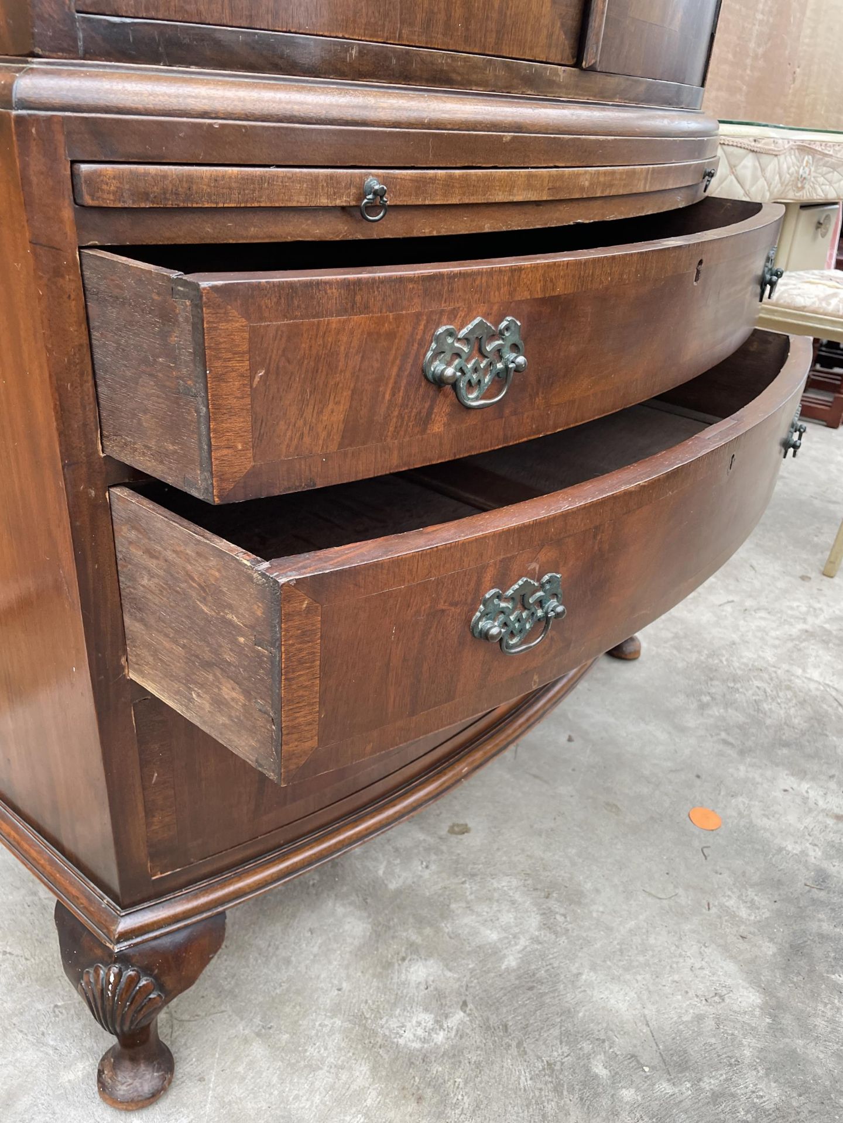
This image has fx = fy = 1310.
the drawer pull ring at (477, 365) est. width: 9cm
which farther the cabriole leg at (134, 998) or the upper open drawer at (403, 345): the cabriole leg
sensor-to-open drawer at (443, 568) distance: 107cm
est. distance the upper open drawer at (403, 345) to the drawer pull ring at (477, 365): 9cm
